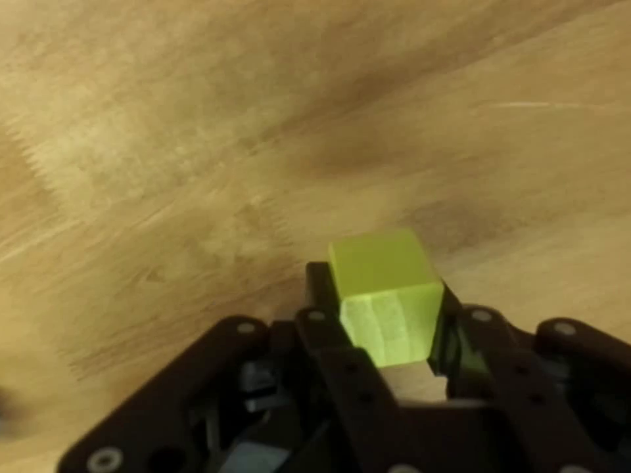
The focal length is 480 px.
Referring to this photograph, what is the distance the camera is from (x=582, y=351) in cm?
11.6

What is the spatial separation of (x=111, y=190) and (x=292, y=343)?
0.121 metres

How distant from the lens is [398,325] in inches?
5.63

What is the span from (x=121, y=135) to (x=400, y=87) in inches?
4.36

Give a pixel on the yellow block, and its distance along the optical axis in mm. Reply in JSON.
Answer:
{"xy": [392, 324], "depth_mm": 143}

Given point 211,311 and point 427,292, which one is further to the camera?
point 211,311

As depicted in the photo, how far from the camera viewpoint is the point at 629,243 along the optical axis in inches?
8.60

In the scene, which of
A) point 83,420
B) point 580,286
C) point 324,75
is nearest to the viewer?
point 324,75

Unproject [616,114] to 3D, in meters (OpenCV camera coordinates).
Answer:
(0.114, -0.046, 0.193)

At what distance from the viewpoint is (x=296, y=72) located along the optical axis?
0.594ft

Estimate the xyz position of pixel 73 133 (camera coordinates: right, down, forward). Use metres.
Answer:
(-0.097, -0.042, 0.188)

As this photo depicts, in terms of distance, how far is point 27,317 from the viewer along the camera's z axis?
227mm

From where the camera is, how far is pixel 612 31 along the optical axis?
0.589 feet

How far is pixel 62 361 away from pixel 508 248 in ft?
0.734

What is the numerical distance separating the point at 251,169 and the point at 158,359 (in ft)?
0.372

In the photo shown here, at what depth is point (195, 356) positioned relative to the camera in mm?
106

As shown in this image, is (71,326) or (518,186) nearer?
(518,186)

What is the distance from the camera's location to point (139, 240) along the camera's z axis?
0.690 ft
